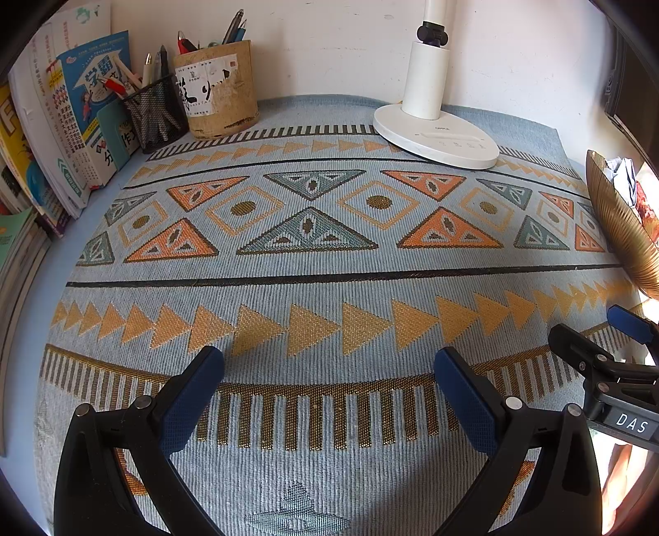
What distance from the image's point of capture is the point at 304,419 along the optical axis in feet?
0.32

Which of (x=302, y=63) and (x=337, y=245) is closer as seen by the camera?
(x=337, y=245)

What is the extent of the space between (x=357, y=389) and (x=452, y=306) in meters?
0.07

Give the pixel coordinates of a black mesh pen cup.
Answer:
(155, 113)

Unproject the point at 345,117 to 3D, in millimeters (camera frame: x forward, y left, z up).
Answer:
(277, -24, 200)

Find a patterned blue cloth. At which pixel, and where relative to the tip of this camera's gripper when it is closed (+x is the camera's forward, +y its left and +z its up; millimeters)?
(330, 268), offset (14, -2, 39)

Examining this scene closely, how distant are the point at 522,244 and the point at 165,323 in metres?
0.26

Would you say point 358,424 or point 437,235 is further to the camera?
point 437,235

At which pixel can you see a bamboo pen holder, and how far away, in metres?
(218, 90), 0.207 metres

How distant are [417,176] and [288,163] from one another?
11.6 cm

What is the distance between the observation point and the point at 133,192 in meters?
0.20

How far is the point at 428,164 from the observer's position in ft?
0.70

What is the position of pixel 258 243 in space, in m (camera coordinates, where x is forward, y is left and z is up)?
(0.156, 0.043, 0.020)

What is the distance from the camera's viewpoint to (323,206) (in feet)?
0.57

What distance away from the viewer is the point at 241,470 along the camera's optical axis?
0.08 meters

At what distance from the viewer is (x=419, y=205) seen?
0.18 meters

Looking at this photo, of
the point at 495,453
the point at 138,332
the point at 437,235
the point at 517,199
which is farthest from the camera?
the point at 517,199

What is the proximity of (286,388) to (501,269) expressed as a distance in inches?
6.01

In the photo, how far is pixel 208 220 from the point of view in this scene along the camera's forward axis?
171 millimetres

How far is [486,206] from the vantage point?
0.18 metres
